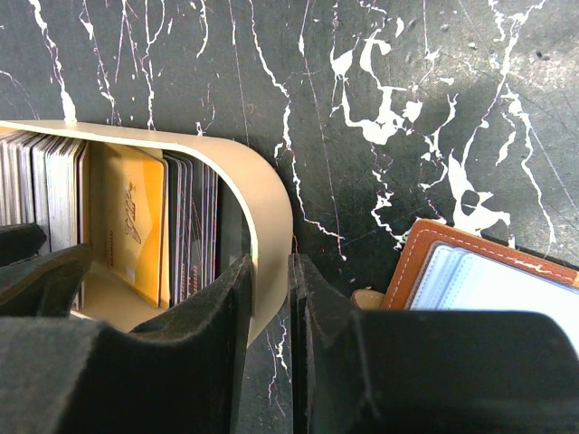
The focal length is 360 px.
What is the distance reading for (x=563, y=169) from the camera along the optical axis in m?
0.121

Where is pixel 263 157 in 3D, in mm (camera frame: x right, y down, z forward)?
(-13, -30, 169)

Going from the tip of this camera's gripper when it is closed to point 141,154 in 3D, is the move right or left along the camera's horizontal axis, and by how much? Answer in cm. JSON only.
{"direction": "left", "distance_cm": 6.5}

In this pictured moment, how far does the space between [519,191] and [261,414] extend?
187 mm

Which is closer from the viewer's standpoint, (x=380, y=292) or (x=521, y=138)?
(x=521, y=138)

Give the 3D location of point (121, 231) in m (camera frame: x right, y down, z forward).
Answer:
(-0.094, 0.006, 0.198)

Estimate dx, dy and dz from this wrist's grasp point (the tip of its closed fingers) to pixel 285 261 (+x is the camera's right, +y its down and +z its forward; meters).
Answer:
(0.006, 0.001, 0.006)

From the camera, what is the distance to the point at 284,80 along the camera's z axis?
6.08 inches

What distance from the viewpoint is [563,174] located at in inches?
4.79

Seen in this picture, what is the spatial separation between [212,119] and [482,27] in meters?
0.119

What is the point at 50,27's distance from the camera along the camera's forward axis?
0.205 meters

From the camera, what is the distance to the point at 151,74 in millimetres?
183

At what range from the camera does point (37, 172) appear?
0.580 feet

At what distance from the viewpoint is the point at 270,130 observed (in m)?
0.164

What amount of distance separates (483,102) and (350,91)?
0.161 feet

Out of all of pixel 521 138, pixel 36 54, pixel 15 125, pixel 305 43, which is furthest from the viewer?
pixel 36 54

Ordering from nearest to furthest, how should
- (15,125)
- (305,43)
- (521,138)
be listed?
(521,138) → (305,43) → (15,125)

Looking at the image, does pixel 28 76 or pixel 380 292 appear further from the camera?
pixel 28 76

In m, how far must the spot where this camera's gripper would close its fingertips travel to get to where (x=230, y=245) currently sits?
0.040

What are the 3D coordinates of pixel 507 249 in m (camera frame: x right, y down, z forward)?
(0.082, 0.011, 0.133)

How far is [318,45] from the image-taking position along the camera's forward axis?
14.5cm

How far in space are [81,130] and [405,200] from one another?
0.148 meters

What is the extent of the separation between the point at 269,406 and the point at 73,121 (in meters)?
0.211

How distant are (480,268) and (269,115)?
0.356ft

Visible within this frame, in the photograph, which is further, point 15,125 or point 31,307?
point 15,125

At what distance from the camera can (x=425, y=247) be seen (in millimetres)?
143

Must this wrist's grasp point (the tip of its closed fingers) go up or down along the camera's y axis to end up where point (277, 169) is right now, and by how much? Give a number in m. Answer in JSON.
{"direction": "up", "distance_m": 0.041}
